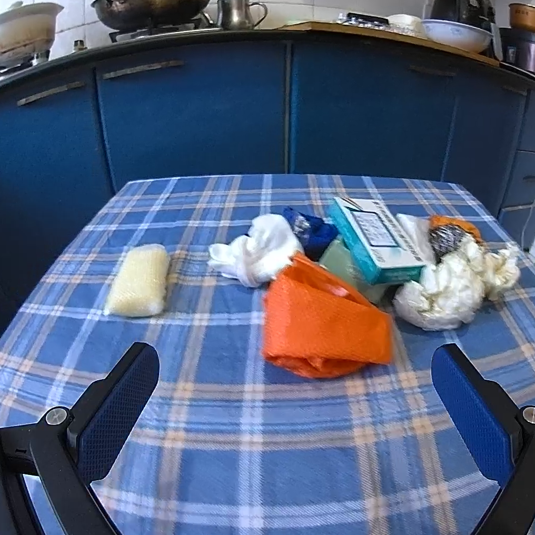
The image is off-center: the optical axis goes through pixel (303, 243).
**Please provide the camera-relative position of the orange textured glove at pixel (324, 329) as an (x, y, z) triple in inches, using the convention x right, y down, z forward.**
[0.6, 1.9, 7.5]

